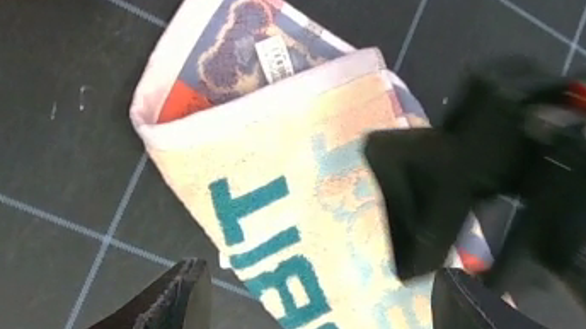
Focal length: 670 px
Please estimate the fingertips' distance from the small white tag near (271, 50). Measure in inches. Return JSON.
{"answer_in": 8.7}

In this image, how far are the gripper's fingertips from the towel near (256, 106) (inches)? Return JSON.
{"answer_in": 7.6}

